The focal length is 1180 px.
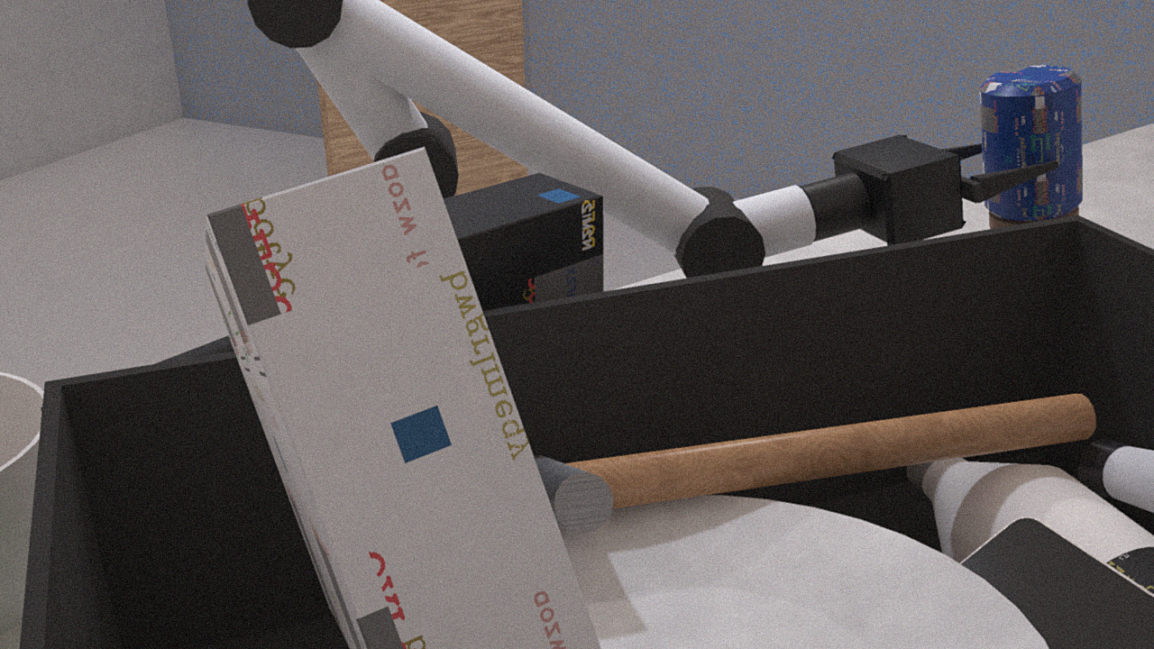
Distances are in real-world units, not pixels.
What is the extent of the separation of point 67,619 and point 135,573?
0.161 m

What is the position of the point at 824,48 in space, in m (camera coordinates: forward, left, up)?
(3.261, -0.685, 0.765)

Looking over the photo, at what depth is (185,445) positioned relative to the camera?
1.914 feet

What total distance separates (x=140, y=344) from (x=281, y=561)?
7.378 feet

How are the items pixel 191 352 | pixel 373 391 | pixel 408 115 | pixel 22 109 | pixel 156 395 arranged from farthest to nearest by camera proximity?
pixel 22 109 > pixel 408 115 > pixel 191 352 > pixel 156 395 > pixel 373 391

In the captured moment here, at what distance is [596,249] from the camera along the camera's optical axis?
68.6 cm

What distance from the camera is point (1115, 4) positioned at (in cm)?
289.2

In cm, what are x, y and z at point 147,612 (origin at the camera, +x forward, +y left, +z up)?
(61.4, 22.4, -15.0)

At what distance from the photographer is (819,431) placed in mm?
599

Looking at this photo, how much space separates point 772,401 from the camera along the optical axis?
2.302 feet

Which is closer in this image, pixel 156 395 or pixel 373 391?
pixel 373 391

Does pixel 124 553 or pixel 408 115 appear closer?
pixel 124 553

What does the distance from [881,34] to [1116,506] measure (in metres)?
2.646

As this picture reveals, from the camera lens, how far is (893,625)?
50.1cm

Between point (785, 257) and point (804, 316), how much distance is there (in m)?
0.452

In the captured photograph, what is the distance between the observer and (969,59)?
309.8 centimetres

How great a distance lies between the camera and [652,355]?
0.658m
